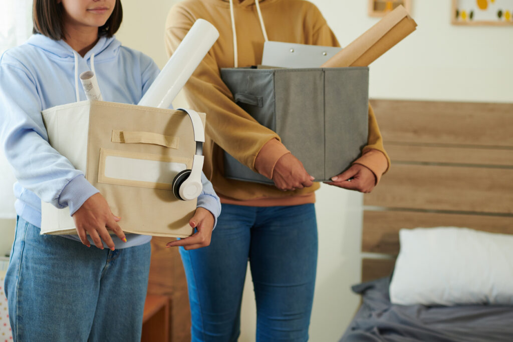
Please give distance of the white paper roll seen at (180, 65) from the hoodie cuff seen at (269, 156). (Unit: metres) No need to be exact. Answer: 0.30
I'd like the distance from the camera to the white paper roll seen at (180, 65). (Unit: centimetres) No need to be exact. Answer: 161
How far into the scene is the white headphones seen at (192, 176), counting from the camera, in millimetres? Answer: 1459
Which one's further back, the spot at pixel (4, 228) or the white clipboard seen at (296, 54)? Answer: spot at pixel (4, 228)
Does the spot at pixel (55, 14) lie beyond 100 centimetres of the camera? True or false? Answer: true
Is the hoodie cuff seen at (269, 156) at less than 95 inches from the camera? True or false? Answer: true
